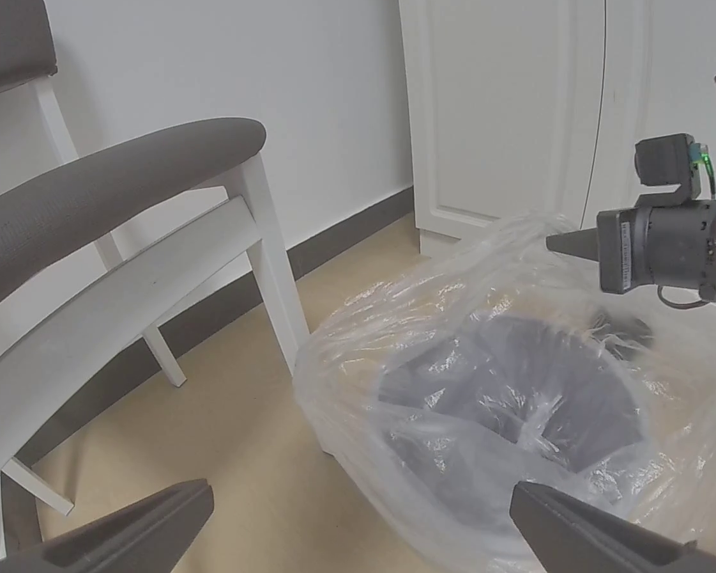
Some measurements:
From where this photo was taken, how far away is the surface at <296, 526>?
1: 17 cm
2: 8 cm
3: 36 cm
=> 3
How far back from the lens is the surface at <133, 278>?
1: 25 cm
2: 17 cm
3: 36 cm
=> 2
Work out how far the surface at <421, 180> is from the camera's viewpoint.
1: 78 cm
2: 168 cm
=> 1
how far apart the surface at <76, 361> and the surface at <334, 515>
1: 37 cm
2: 24 cm
3: 16 cm
4: 58 cm
=> 1
Who's closer to the camera, the surface at <220, 178> or the surface at <334, 515>?
1: the surface at <220, 178>
2: the surface at <334, 515>
=> 1
At what distance from the camera does the surface at <76, 361> appear?
1: 28 cm
2: 3 cm
3: 7 cm
4: 14 cm
=> 4
I need the actual distance from the surface at <220, 178> to the surface at <133, 278>, not the on-screen one.
1: 3 cm
2: 11 cm
3: 2 cm
4: 6 cm
=> 2
Tell me how far into the scene the surface at <314, 113> sits, measured from the camera.
1: 119 cm
2: 77 cm
3: 50 cm
4: 33 cm
=> 2
